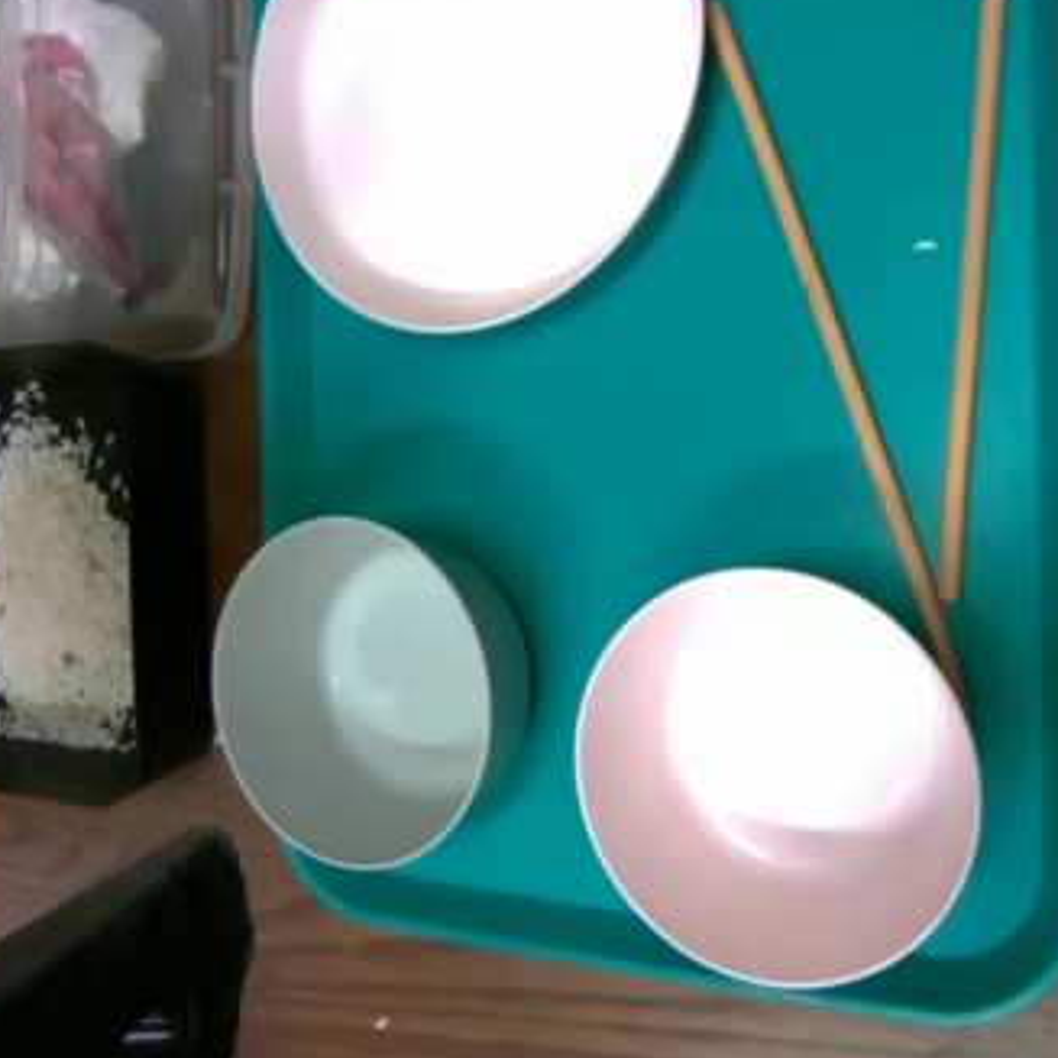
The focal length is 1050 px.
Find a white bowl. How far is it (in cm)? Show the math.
Position in the image: (367, 651)
Edges: (302, 848), (422, 548)
Span in pixels = sqrt((422 - 302)^2 + (848 - 548)^2) = 323 px
Actual span: about 11.3 cm
Distance = focal length * actual span / span in pixels = 1050 * 11.3 / 323 = 36.7 cm
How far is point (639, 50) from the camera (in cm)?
35.4
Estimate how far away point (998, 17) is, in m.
0.309
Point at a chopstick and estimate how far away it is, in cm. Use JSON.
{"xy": [719, 17], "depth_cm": 34.2}
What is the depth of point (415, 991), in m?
0.410
